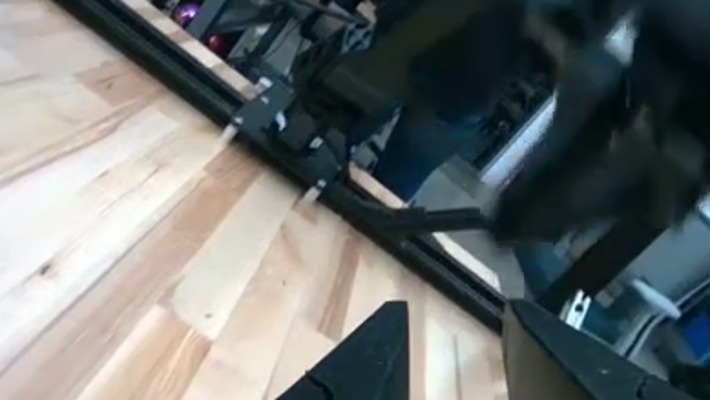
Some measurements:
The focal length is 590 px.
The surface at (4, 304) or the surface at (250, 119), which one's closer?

surface at (4, 304)

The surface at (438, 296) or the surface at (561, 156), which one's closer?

surface at (561, 156)

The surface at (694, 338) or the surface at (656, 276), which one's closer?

surface at (656, 276)

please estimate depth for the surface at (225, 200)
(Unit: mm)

536

